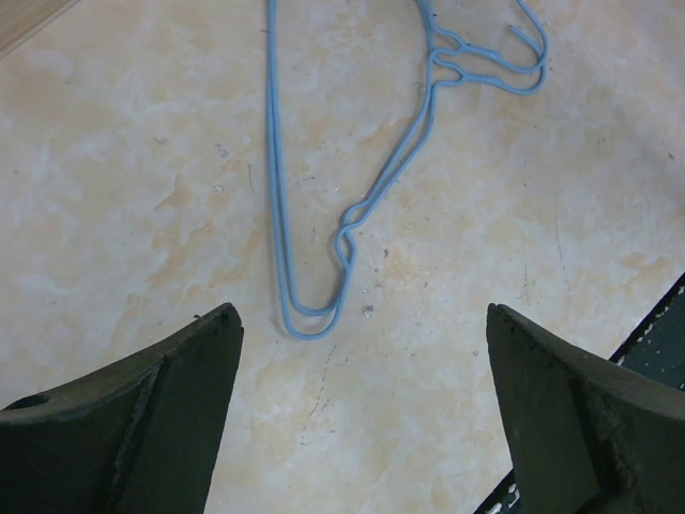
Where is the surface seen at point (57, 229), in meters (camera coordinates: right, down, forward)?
(-0.170, -0.016, 0.282)

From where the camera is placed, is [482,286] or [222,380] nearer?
[222,380]

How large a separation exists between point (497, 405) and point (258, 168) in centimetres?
24.4

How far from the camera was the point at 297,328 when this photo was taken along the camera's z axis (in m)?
0.311

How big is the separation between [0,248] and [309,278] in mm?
182

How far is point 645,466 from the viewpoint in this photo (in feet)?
0.207

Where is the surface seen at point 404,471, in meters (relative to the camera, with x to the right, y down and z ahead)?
(0.043, 0.150, 0.320)

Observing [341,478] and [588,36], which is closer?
[341,478]

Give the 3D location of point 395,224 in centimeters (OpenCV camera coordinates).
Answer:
(3.9, -2.4, 33.3)

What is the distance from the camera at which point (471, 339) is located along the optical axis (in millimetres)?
340

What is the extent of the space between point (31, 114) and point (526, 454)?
1.045 ft

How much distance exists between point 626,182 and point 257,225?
1.031 feet

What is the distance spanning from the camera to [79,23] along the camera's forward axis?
0.294 metres

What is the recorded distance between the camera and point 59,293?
0.917 ft

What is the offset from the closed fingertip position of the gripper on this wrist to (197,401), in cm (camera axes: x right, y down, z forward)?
(-4.1, 1.5, -3.7)

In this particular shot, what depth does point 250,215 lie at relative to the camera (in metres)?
0.310

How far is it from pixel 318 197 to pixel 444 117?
119 millimetres

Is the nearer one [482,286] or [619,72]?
[482,286]

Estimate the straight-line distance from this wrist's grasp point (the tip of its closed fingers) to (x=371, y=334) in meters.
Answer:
0.178

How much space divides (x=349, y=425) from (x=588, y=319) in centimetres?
21.2

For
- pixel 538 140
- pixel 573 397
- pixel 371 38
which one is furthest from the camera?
pixel 538 140

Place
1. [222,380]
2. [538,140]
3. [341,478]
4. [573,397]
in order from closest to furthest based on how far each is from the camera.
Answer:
[573,397], [222,380], [341,478], [538,140]

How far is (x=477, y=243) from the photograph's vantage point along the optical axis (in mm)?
348

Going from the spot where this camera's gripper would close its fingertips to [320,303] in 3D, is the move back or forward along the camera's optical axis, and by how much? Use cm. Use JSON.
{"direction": "forward", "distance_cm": 16.7}

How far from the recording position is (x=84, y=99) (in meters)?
0.291

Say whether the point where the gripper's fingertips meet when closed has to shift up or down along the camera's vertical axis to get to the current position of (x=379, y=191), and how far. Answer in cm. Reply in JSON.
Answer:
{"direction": "up", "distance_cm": 6.6}

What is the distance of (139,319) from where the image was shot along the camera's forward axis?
0.289 meters
